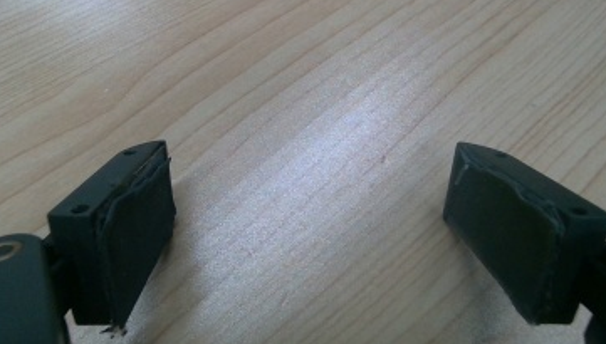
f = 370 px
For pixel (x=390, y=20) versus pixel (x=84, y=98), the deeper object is pixel (x=390, y=20).
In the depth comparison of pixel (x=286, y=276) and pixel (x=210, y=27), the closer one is pixel (x=286, y=276).
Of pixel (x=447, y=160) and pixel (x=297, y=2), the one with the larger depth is pixel (x=297, y=2).
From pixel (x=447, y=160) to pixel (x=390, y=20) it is 2.4 inches.
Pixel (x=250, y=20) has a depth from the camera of 5.3 inches.
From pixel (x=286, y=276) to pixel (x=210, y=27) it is 3.7 inches.
